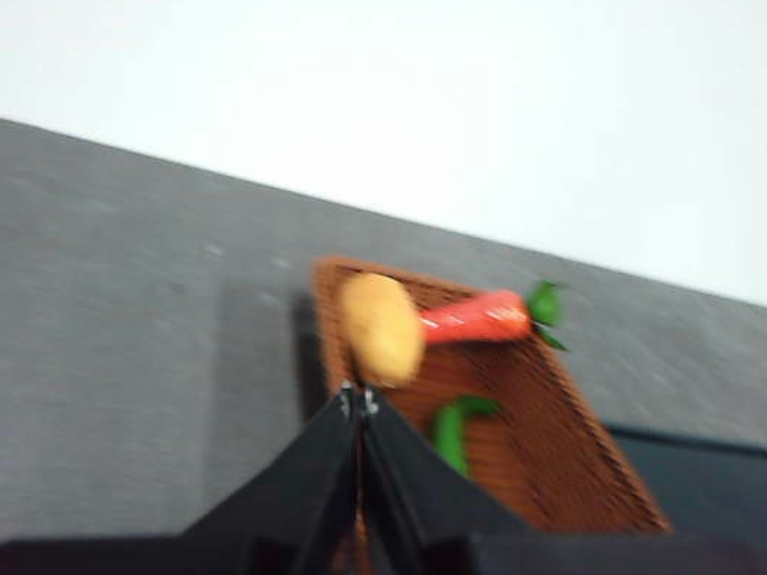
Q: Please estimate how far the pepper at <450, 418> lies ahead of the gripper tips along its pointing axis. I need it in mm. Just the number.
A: 274
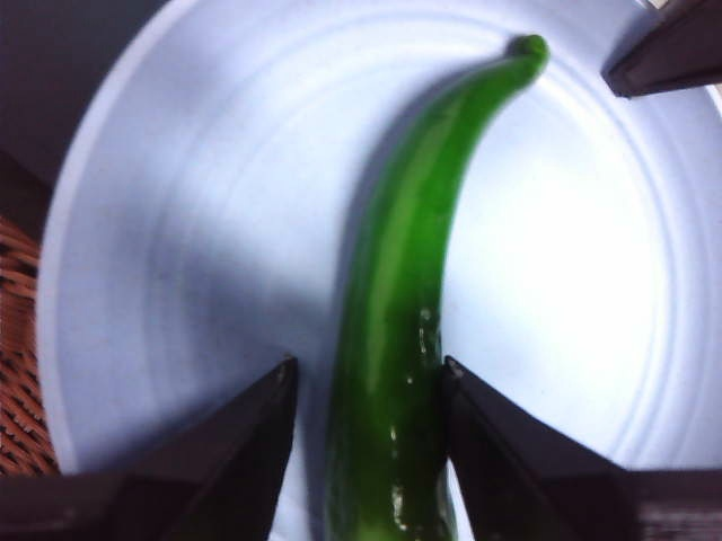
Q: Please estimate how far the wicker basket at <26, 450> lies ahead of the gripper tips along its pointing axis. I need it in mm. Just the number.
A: 46
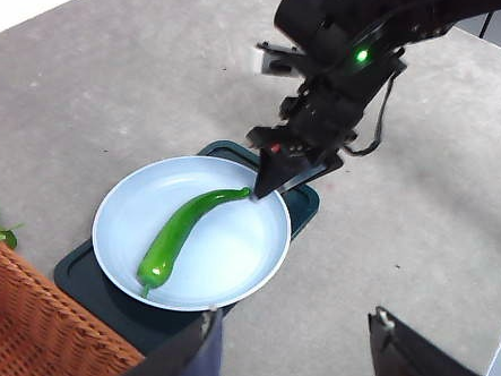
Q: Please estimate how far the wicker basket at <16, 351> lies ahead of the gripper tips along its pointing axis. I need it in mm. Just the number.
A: 264
